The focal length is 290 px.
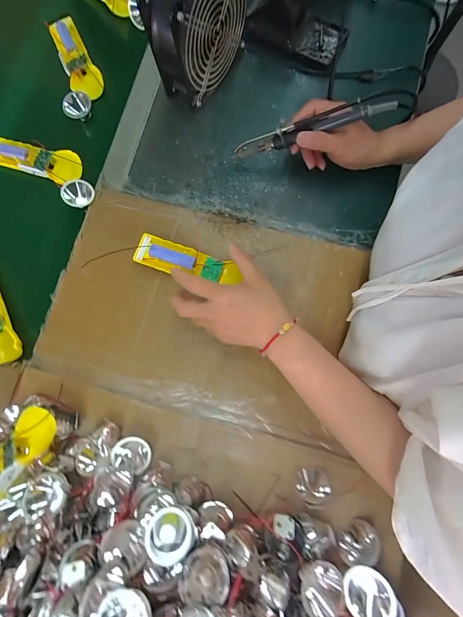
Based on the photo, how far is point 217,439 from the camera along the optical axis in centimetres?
37.2

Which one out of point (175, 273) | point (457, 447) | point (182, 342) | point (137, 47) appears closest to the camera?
point (457, 447)

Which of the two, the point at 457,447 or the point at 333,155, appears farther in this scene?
the point at 333,155

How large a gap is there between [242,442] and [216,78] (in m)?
0.505

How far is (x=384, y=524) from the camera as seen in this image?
32.7 cm

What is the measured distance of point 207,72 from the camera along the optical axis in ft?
1.287

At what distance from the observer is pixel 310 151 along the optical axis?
0.373 metres

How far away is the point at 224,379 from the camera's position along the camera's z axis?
0.388 meters

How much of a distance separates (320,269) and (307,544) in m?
0.316

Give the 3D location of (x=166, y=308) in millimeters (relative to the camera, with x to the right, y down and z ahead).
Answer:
(-90, 0, 407)

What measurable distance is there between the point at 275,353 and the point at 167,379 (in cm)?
16.0

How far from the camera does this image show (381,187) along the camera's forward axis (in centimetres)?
40.3

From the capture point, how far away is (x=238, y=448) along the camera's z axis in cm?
36.7

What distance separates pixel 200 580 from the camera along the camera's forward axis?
10.82 inches

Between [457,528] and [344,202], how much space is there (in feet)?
1.193

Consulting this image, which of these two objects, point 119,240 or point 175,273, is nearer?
point 175,273

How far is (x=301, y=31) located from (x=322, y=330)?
43.9 centimetres

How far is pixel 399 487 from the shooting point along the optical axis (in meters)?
0.227

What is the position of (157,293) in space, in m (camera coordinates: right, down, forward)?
(-0.104, -0.022, 0.409)

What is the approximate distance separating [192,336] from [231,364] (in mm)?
64

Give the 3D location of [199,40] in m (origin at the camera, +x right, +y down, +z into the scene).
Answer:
(-0.039, -0.323, 0.341)

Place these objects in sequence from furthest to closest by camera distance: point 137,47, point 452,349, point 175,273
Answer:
1. point 137,47
2. point 175,273
3. point 452,349

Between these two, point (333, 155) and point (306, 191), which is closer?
point (333, 155)
